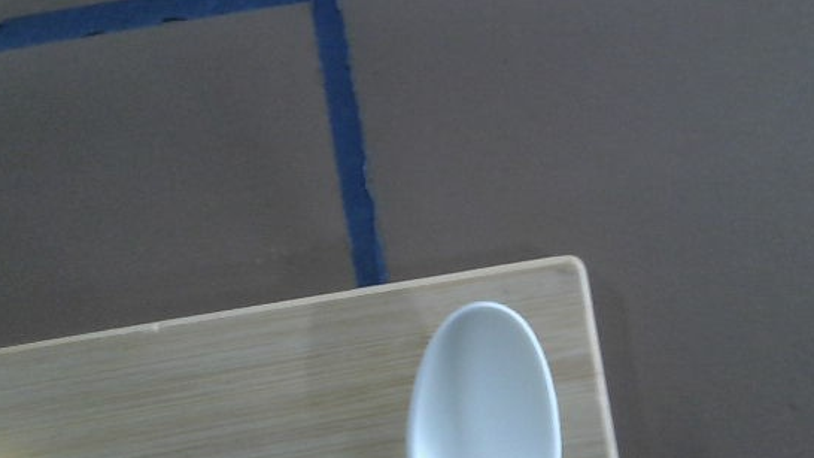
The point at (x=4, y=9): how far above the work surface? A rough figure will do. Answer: Its height is 0 millimetres.
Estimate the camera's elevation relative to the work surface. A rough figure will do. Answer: The camera is at 212 millimetres.
